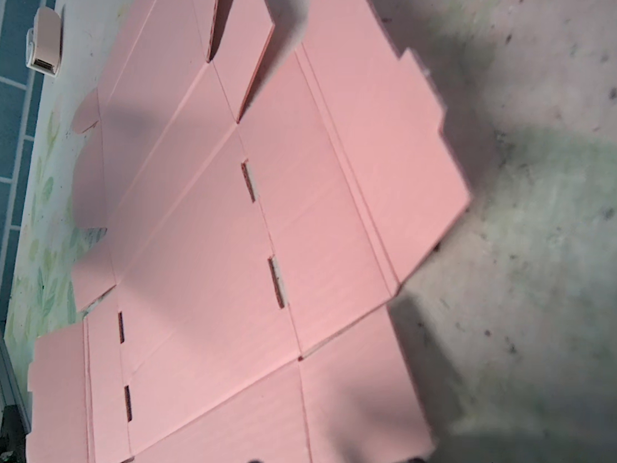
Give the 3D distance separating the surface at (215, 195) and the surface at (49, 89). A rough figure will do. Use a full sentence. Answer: A straight line from the surface at (215, 195) to the surface at (49, 89) would be 0.45 m long.
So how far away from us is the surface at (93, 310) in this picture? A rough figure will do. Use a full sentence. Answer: Relative to the camera, the surface at (93, 310) sits at a depth of 0.28 m.
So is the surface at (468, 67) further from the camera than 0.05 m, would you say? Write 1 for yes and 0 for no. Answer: 1
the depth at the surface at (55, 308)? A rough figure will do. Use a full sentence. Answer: From where the picture was taken, the surface at (55, 308) is about 0.37 m away.
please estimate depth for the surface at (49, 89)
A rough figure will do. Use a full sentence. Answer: The distance between the lens and the surface at (49, 89) is 0.50 m.
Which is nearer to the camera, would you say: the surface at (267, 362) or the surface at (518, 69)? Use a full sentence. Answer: Looking at the surface at (267, 362) and the surface at (518, 69), what sits nearer the lens is the surface at (518, 69).
